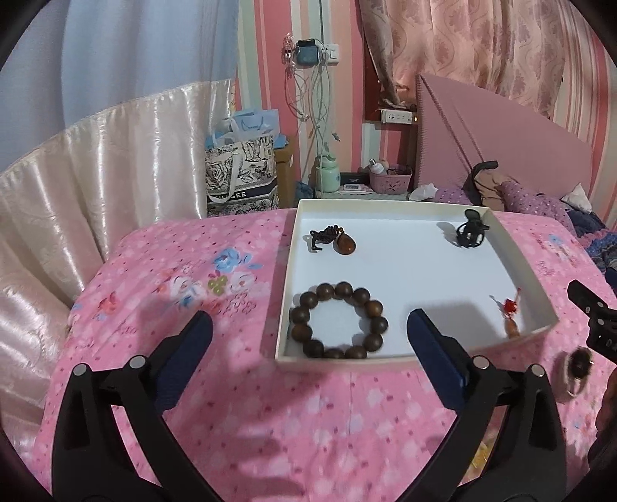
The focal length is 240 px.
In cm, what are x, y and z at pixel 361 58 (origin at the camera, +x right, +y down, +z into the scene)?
(22.6, -79.8, 76.3)

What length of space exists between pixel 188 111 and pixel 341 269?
0.460m

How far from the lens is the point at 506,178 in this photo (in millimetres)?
858

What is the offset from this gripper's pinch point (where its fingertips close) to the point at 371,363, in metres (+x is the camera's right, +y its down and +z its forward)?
(0.050, 0.058, 0.039)

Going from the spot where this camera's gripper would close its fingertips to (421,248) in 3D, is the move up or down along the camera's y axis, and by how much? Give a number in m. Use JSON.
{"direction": "up", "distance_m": 0.031}

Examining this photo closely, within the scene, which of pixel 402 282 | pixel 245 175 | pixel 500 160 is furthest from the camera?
pixel 500 160

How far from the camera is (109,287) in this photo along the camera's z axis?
25.7cm

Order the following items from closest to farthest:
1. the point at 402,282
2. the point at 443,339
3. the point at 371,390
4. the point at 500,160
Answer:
1. the point at 443,339
2. the point at 371,390
3. the point at 402,282
4. the point at 500,160

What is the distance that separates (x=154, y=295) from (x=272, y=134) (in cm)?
79.4

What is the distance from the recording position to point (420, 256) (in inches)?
11.74

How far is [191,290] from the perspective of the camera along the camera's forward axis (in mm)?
245

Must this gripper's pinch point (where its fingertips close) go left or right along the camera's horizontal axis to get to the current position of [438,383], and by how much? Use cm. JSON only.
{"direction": "right", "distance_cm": 4.9}

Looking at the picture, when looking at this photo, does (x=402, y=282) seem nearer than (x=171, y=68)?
Yes

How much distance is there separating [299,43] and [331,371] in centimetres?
106.9

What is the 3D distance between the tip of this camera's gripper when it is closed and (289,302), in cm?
11.3

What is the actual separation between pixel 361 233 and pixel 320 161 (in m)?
0.780

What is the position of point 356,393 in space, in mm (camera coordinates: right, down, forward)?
(42, 129, 177)

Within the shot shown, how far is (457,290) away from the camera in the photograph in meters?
0.250

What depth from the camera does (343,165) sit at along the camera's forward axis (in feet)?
3.584

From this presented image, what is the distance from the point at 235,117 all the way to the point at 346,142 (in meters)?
0.511

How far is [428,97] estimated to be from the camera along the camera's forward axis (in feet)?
2.555

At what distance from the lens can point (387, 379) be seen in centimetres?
18.5

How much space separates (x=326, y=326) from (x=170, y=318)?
6.73 inches

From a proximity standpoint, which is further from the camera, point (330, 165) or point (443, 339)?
point (330, 165)

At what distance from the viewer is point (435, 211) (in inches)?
13.54

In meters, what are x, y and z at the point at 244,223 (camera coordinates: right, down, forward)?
(-0.099, -0.035, 0.358)

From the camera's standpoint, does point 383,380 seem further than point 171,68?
No
